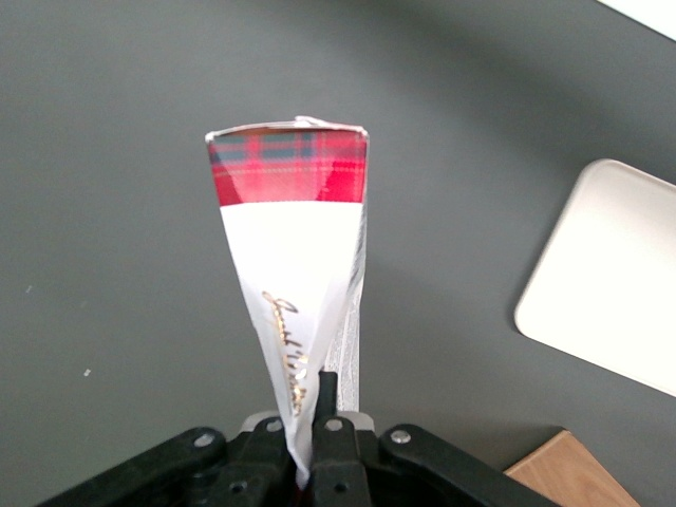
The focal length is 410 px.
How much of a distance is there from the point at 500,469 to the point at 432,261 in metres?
0.35

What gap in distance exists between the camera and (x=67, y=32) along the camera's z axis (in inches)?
21.34

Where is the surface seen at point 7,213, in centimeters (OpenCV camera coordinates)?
(-47.9, -6.5, 58.6)

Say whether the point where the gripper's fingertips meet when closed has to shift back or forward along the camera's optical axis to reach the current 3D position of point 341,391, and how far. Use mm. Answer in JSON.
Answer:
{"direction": "forward", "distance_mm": 37}

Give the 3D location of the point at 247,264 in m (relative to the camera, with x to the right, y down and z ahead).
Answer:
(-0.025, 0.001, 0.110)

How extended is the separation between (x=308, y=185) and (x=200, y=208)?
50.6 centimetres

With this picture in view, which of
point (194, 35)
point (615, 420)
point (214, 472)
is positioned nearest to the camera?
point (214, 472)

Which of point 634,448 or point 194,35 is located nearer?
point 194,35

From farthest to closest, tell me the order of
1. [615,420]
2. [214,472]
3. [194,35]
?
[615,420]
[194,35]
[214,472]

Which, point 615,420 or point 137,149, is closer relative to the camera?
point 137,149

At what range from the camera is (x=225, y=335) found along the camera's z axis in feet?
1.99

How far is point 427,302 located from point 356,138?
502 mm

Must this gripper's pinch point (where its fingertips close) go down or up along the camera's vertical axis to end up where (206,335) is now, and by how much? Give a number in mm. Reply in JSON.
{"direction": "down", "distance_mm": 61}

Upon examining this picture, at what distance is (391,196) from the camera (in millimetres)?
566

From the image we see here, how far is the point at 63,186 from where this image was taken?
577 millimetres

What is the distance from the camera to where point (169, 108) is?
0.55 m

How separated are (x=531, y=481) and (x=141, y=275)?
2.080 ft

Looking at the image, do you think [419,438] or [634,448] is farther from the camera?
[634,448]

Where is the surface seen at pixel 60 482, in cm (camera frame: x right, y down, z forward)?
(-45.1, 35.9, 65.7)

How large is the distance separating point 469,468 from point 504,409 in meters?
0.59

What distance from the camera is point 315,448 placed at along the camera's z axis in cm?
10.6

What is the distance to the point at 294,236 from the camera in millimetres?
111

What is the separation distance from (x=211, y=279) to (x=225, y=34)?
33.2cm

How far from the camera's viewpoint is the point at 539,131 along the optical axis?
0.55 meters

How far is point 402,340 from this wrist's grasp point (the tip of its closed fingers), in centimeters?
45.3

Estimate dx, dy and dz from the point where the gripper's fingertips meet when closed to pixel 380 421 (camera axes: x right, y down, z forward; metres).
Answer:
(0.072, 0.196, 0.459)

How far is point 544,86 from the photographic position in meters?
0.54
